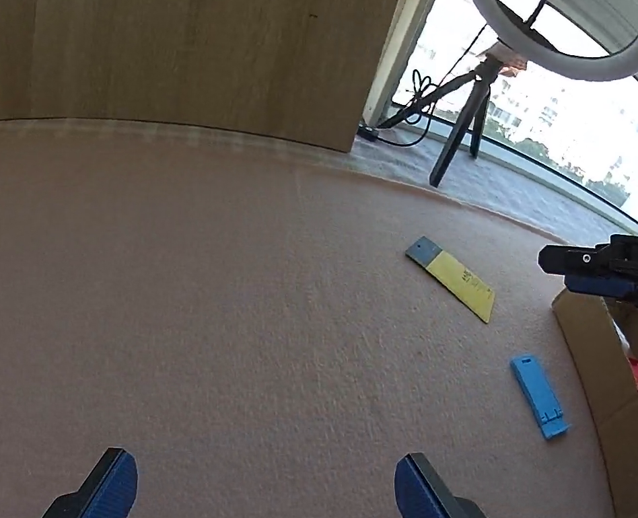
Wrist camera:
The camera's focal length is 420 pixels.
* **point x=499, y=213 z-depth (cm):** 51.2
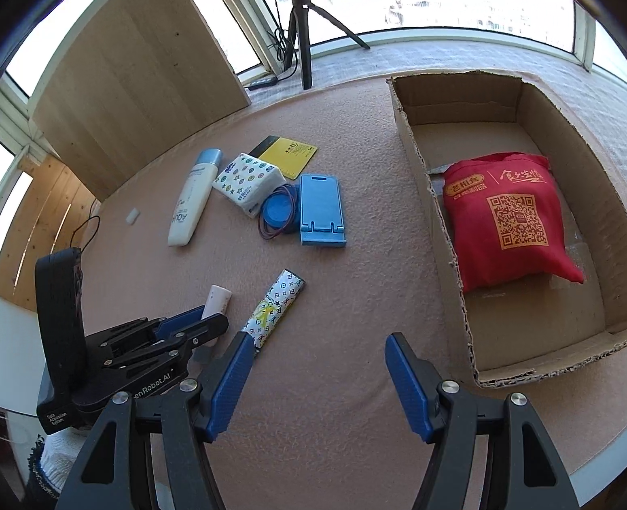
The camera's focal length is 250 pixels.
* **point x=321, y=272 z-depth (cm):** 19.9
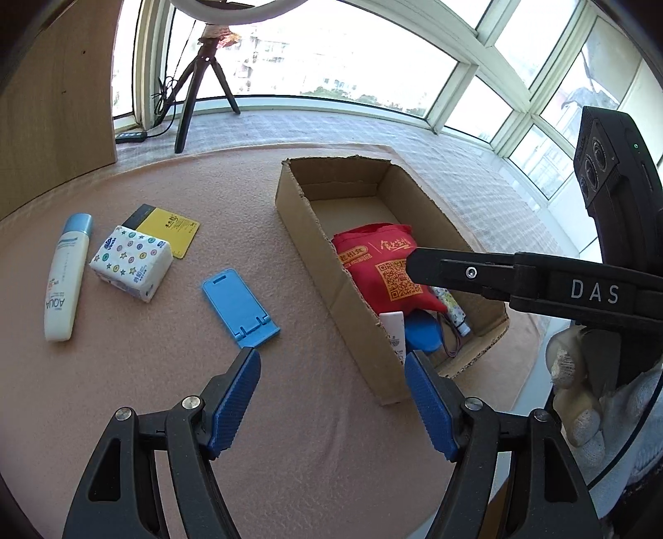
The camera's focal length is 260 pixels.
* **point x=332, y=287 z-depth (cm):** 21.3
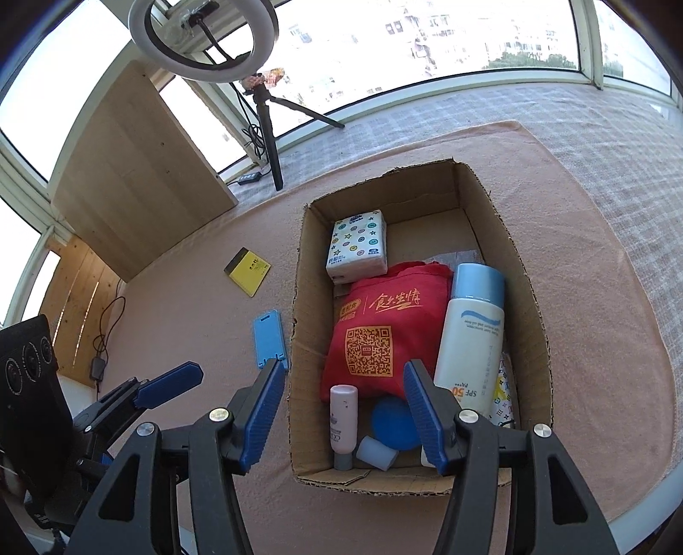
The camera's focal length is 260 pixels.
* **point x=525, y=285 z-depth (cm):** 14.1
